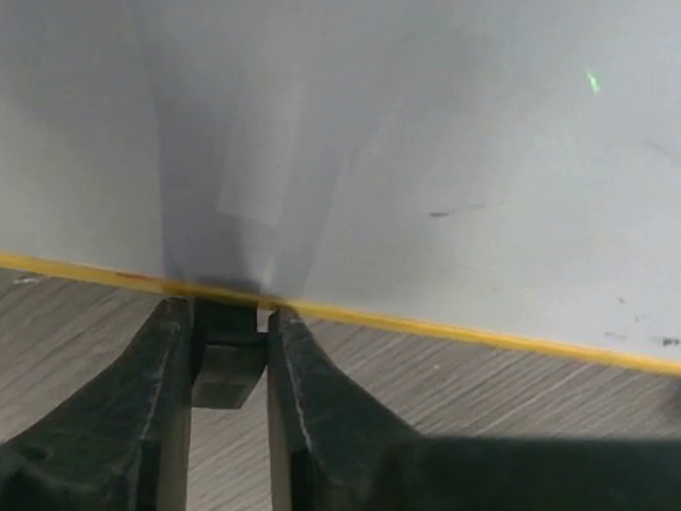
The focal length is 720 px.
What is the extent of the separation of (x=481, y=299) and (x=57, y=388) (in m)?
0.097

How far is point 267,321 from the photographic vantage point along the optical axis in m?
0.137

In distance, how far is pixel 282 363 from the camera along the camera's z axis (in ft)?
0.368

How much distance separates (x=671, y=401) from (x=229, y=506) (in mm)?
122

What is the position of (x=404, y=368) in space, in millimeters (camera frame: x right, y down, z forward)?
(15, 28, 184)

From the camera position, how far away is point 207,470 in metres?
0.179

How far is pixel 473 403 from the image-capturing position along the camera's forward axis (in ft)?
0.631

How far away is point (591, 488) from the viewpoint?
35mm

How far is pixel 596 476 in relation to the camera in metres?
0.036

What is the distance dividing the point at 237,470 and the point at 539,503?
0.157 meters

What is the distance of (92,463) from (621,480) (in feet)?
0.172

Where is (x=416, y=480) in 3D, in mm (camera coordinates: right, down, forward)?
(4, 13, 42)

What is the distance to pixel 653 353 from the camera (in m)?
0.164

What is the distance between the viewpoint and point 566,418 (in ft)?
0.660

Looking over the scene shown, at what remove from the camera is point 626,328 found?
15.1cm

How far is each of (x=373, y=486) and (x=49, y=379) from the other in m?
0.133

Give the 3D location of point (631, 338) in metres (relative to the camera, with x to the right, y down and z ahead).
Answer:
(0.059, 0.017, 0.156)

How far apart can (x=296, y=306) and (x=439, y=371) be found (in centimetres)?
5.4
